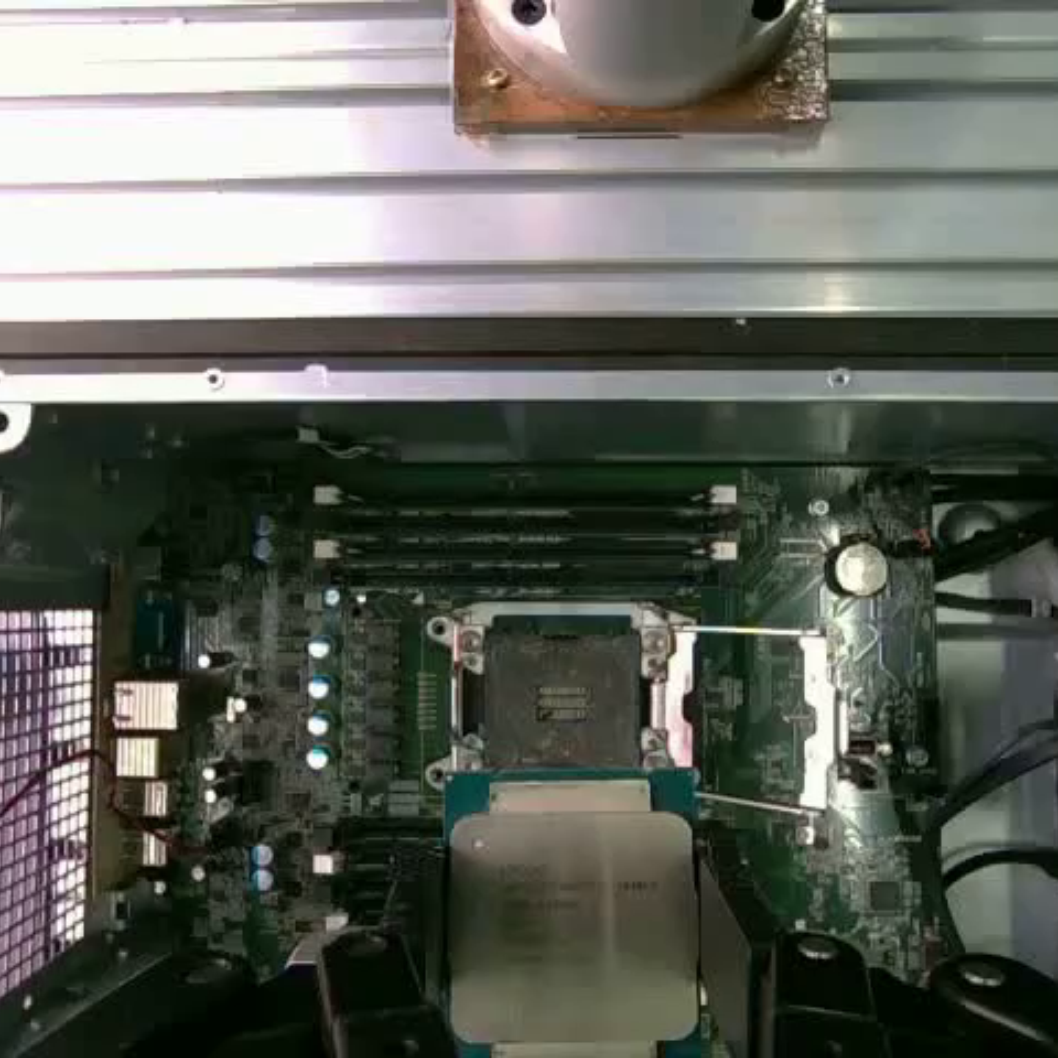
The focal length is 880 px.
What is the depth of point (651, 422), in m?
0.268
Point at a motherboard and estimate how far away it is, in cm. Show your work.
Position in the image: (364, 627)
Edge pixels: (117, 708), (935, 714)
Span in the image = sqrt((935 - 117)**2 + (714 - 708)**2) = 818 px
True span ~ 30.0 cm
Depth = focal length * true span / span in the image = 880 * 30.0 / 818 = 32.3 cm
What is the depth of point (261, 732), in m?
0.336
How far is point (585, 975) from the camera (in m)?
0.150
